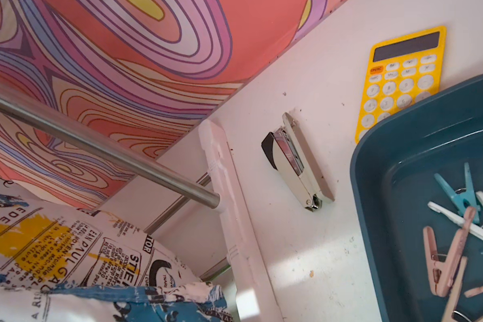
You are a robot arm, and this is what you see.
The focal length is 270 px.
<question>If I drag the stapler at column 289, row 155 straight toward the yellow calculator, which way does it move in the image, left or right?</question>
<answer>Right.</answer>
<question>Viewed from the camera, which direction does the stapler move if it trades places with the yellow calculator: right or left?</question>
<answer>Right.</answer>
